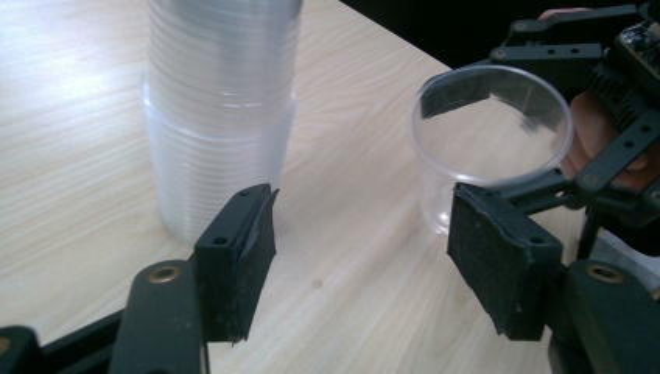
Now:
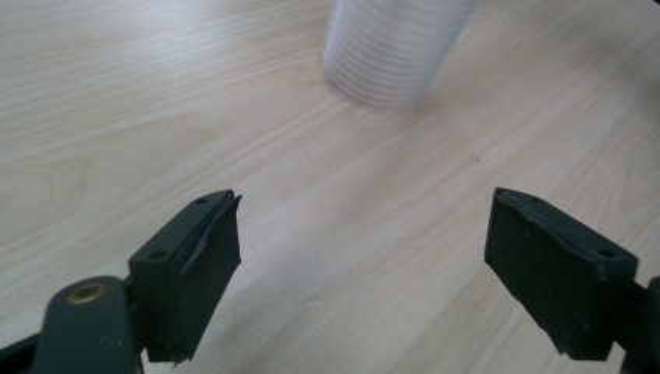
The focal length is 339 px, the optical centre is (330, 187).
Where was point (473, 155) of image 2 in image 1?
[317, 279]
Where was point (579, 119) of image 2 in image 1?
[420, 216]
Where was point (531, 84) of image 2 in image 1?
[377, 188]
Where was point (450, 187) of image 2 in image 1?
[290, 323]
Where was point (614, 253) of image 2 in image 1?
on the gripper
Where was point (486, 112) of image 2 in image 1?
[332, 228]
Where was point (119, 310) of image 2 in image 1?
on the gripper
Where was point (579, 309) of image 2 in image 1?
on the gripper
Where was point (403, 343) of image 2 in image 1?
out of view
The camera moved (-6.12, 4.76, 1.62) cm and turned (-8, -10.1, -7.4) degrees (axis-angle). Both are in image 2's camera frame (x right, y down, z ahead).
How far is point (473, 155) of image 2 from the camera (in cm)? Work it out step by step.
Same point in image 1: (317, 279)
Lens distortion: small
Without the rotation = (317, 279) rotated by (8, 10.1, 7.4) degrees = (368, 232)
Parallax in x = 368 − 473 = -105 px
Pixels from centre = 368 − 330 = 38 px
Depth = (focal length × move right − pixels from centre × move ahead) ÷ parallax = (339 × (-6.12) − 38 × 1.62) ÷ (-105) = (-2074.68 − 61.56) ÷ (-105) = -2136.24 ÷ (-105) = 20.3 cm
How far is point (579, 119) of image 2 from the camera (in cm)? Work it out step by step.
Same point in image 1: (420, 216)
Lens distortion: small
Without the rotation = (420, 216) rotated by (8, 10.1, 7.4) degrees = (485, 185)
Parallax in x = 485 − 579 = -94 px
Pixels from centre = 485 − 330 = 155 px
Depth = (focal length × move right − pixels from centre × move ahead) ÷ parallax = (339 × (-6.12) − 155 × 1.62) ÷ (-94) = (-2074.68 − 251.1) ÷ (-94) = -2325.78 ÷ (-94) = 24.7 cm
